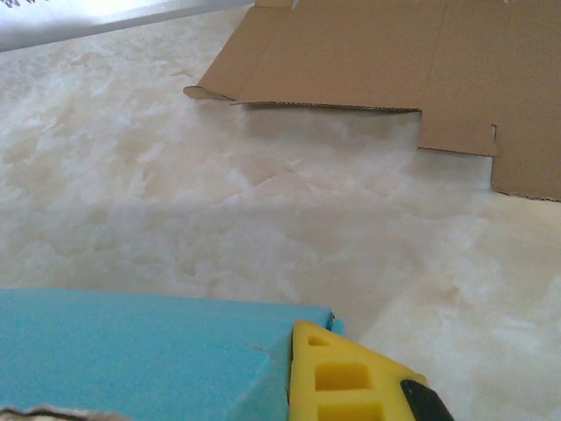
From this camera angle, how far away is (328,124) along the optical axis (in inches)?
10.45

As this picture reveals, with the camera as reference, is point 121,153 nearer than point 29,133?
Yes

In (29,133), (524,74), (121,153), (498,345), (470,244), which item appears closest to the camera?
(498,345)

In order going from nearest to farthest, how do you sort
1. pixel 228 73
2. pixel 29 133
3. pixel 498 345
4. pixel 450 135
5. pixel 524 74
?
pixel 498 345
pixel 450 135
pixel 524 74
pixel 228 73
pixel 29 133

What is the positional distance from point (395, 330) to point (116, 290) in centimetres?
17.6

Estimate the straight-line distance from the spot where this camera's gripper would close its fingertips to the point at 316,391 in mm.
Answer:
33

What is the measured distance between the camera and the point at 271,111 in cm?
28.8

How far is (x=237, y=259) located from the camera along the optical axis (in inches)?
8.66

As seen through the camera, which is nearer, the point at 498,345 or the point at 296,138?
the point at 498,345

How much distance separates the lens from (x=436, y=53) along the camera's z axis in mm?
275

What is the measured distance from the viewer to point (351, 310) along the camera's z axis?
0.188m

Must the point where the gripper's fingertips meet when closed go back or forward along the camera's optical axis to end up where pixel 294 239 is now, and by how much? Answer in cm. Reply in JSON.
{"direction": "forward", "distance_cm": 12.5}

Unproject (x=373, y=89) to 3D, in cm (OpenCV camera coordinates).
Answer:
(7.3, -9.7, 26.8)

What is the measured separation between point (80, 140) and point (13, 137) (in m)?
0.091

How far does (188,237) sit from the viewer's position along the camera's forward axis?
0.779 feet

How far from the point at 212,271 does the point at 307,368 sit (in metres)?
0.159

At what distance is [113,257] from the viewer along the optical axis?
0.796 ft

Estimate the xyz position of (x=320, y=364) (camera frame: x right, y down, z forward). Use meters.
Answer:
(0.008, 0.031, 0.070)

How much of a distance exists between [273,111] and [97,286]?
0.614 feet

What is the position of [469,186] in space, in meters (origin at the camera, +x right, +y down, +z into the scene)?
(0.117, -0.017, 0.212)

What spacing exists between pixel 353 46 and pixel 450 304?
23.4cm

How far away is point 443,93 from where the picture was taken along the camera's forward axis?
0.251 meters

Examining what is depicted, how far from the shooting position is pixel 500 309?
0.564ft

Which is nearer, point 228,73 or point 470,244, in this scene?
point 470,244

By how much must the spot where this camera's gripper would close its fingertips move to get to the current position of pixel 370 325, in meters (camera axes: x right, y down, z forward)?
(0.047, 0.024, 0.088)

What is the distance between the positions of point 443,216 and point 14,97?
1.549 feet

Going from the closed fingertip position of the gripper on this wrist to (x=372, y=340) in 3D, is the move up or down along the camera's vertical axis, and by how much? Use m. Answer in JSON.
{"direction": "down", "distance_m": 0.030}
